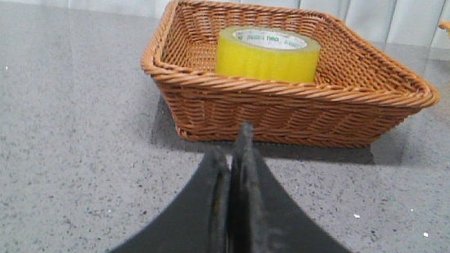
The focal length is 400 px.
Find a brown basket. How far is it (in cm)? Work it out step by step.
Location: (219, 104)
Opposite edges: (141, 67), (434, 87)
Size in the image = √((434 - 141)² + (87 - 67)²) = 294 px
Actual size ≈ 23.8 cm
Depth = focal length · actual size / size in the image = 400 · 23.8 / 294 = 32.4 cm
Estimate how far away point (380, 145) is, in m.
0.373
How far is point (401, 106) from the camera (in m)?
0.304
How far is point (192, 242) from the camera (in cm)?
6.8
